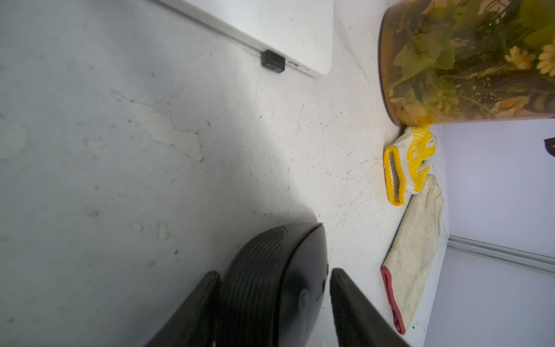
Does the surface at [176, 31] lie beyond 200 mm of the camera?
No.
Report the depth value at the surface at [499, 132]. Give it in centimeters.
~43.7 cm.
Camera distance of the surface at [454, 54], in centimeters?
~17.7 cm.
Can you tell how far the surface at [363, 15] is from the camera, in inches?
~7.7 in.
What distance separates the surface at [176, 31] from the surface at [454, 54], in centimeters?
~23.0 cm.
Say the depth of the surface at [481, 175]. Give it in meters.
~0.497 m.
